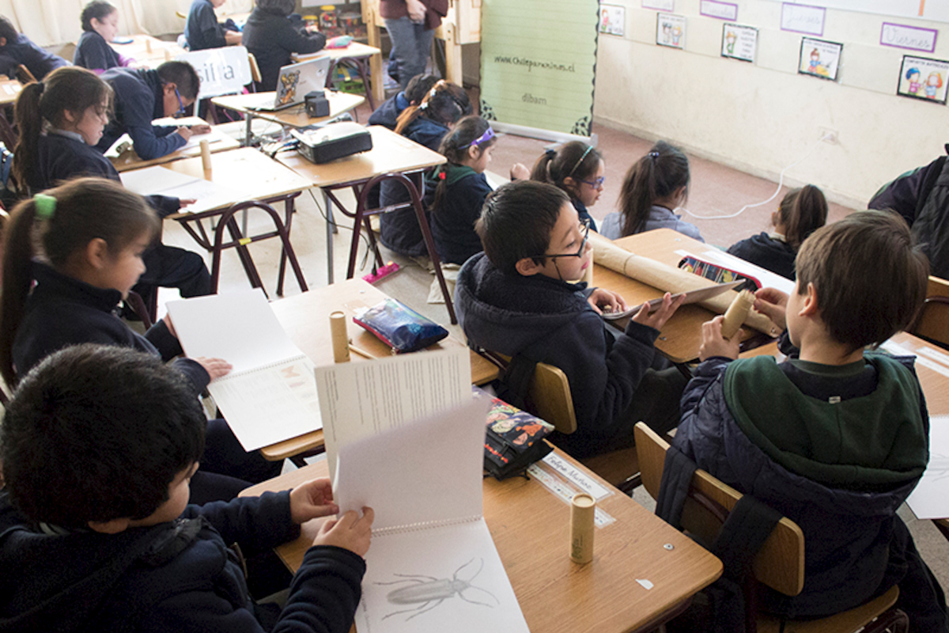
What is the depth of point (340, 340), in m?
1.57
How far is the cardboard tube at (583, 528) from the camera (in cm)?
105.3
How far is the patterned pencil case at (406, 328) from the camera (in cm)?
172.0
